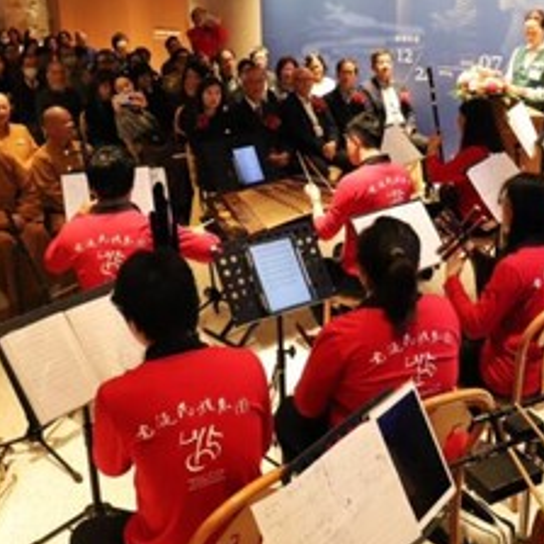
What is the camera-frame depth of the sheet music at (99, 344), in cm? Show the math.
Opposite edges: (87, 299), (123, 372)
Physical span across the line of sight ≈ 24.8 cm
Span in the image = √((123 - 87)² + (372 - 299)²) = 81 px
Focal length ≈ 820 px
Depth = focal length × physical span / span in the image = 820 × 24.8 / 81 = 251.1 cm
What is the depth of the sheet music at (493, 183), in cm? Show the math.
Opposite edges: (467, 170), (501, 221)
Physical span across the line of sight ≈ 28.7 cm
Span in the image = √((501 - 467)² + (221 - 170)²) = 61 px
Depth = focal length × physical span / span in the image = 820 × 28.7 / 61 = 385.8 cm
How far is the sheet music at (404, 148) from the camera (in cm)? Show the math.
Opposite edges: (386, 127), (411, 165)
Physical span across the line of sight ≈ 25.1 cm
Span in the image = √((411 - 386)² + (165 - 127)²) = 45 px
Depth = focal length × physical span / span in the image = 820 × 25.1 / 45 = 457.4 cm
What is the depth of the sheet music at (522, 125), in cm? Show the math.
Opposite edges: (514, 104), (533, 156)
Physical span across the line of sight ≈ 28.9 cm
Span in the image = √((533 - 514)² + (156 - 104)²) = 55 px
Depth = focal length × physical span / span in the image = 820 × 28.9 / 55 = 430.9 cm
